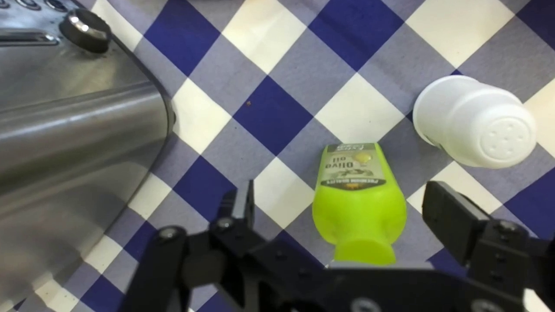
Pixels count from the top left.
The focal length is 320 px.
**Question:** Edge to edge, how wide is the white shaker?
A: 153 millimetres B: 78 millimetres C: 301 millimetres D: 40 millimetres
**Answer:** D

